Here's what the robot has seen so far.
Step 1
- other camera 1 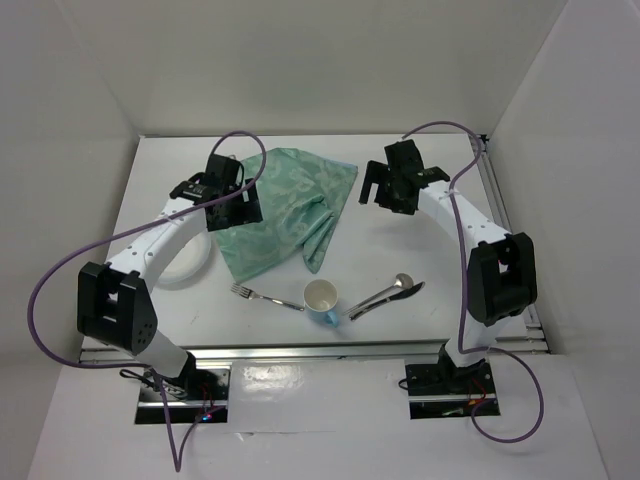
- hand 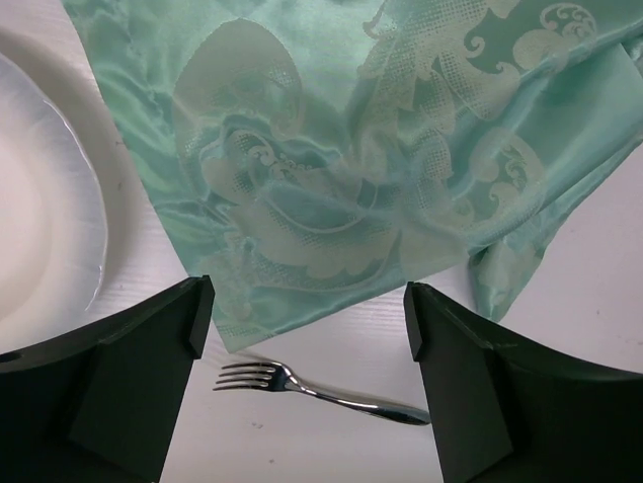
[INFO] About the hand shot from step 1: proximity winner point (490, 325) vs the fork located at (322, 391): Point (490, 325).
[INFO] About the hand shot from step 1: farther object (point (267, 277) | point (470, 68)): Point (267, 277).
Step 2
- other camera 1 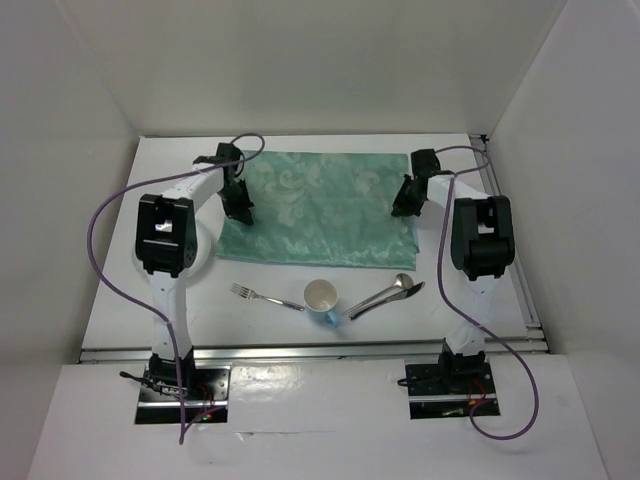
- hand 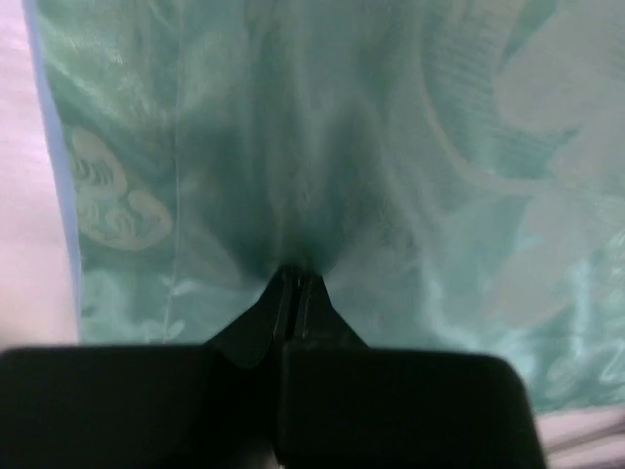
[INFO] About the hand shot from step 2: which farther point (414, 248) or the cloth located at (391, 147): Point (414, 248).
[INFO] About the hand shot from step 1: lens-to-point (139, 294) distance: 27.0 cm.
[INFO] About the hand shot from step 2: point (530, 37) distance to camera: 11.2 cm.
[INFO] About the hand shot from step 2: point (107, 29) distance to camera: 8.6 cm.
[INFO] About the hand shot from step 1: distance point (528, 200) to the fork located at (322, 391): 20.8 cm.
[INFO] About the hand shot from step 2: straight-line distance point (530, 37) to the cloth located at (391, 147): 5.0 cm.
